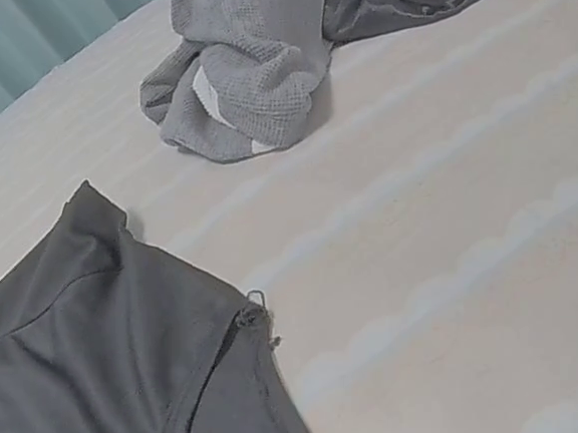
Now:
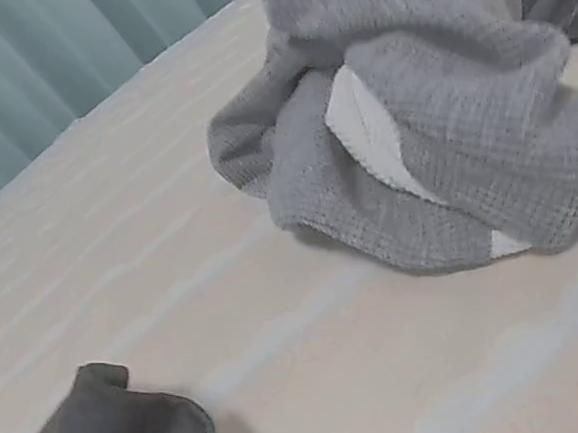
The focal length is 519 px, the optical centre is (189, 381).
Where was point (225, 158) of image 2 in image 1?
[149, 106]
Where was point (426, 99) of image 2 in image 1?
[222, 80]
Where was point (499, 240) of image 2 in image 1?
[255, 145]
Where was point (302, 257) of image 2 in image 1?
[176, 158]
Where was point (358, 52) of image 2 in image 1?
[205, 53]
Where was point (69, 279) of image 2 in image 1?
[48, 180]
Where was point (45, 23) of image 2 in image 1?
out of view
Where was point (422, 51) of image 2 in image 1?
[229, 54]
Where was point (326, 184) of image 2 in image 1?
[184, 121]
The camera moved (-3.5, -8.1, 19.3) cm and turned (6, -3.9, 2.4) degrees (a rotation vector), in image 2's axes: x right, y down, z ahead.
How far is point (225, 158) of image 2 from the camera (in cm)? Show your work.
Same point in image 1: (149, 106)
Lens distortion: too large to triangulate
Estimated depth ≈ 27.3 cm
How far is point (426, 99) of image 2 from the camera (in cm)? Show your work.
Same point in image 1: (222, 80)
Lens distortion: too large to triangulate
Estimated depth ≈ 13.9 cm
